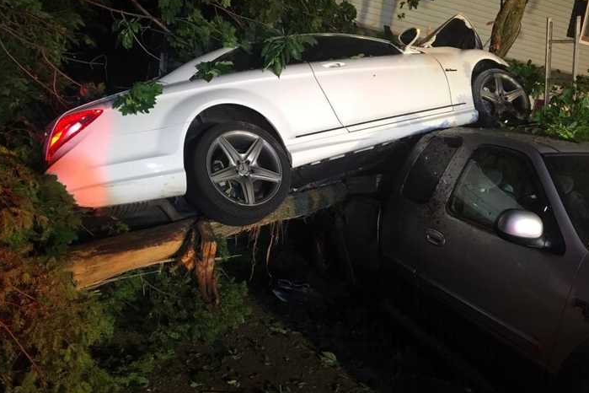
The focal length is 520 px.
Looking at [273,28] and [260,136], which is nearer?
[260,136]

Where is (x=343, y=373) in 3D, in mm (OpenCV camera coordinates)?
(350, 1265, 3739)

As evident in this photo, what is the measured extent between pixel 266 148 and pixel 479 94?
2.51 meters

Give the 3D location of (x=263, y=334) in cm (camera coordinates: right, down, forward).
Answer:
(-25, 112, 426)

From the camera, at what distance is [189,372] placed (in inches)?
147

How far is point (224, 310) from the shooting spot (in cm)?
406

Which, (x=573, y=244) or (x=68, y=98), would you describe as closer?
(x=573, y=244)

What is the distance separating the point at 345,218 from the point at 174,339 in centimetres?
168

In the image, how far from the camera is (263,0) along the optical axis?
5004mm

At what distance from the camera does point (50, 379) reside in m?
2.92

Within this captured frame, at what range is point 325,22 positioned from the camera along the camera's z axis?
6.06 m

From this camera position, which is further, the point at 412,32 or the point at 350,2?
the point at 350,2

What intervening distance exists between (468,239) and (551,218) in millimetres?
535

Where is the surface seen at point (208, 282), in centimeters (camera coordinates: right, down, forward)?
(-64, 64, 388)

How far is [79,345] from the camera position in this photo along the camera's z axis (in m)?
3.03

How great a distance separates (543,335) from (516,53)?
10959 mm

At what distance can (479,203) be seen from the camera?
3.37m

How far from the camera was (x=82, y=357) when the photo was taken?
3005mm

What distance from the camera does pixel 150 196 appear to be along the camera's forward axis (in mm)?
3512

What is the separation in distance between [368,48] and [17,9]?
2.93 metres

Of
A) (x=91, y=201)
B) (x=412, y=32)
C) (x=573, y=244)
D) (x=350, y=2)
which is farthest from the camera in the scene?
(x=350, y=2)

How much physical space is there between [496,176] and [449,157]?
0.45m

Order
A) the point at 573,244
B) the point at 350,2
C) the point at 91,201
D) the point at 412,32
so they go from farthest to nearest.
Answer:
the point at 350,2 → the point at 412,32 → the point at 91,201 → the point at 573,244
